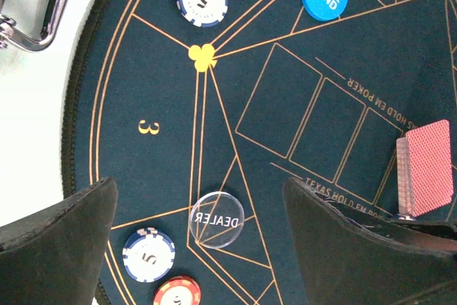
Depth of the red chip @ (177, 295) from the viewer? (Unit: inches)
9.8
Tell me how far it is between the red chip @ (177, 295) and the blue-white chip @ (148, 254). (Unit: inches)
1.9
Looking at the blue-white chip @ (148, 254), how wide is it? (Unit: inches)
1.7
